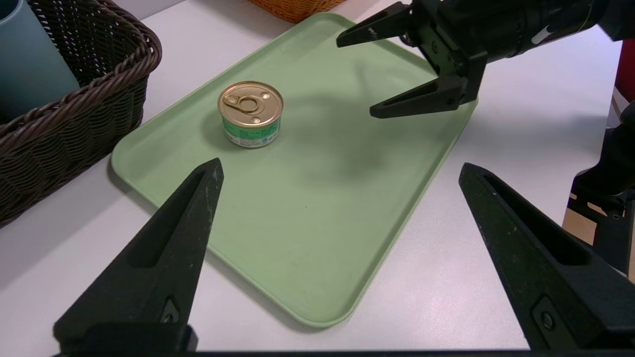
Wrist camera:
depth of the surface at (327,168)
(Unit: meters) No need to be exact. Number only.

0.34

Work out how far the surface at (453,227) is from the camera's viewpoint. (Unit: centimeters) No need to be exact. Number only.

32

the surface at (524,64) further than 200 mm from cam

yep

